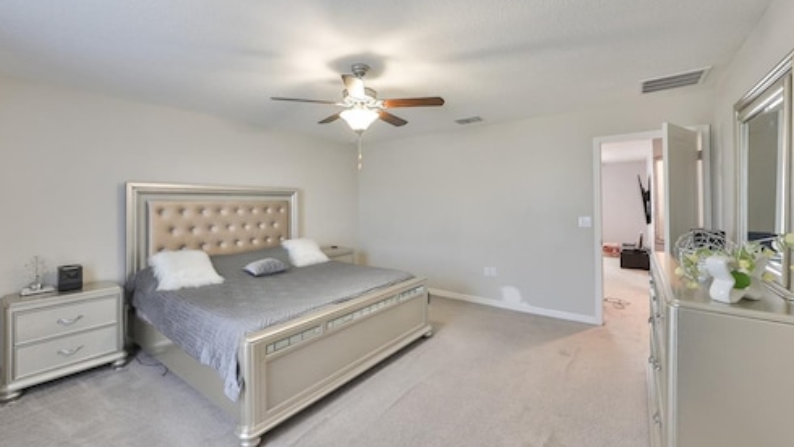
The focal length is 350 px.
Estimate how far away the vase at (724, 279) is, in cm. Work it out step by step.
Opposite edges: (725, 255), (725, 304)
True size ≈ 18.2 cm
Size in pixels = 304 − 255 = 49 px
Distance from the camera = focal length × true size / size in pixels = 350 × 18.2 / 49 = 130.0 cm
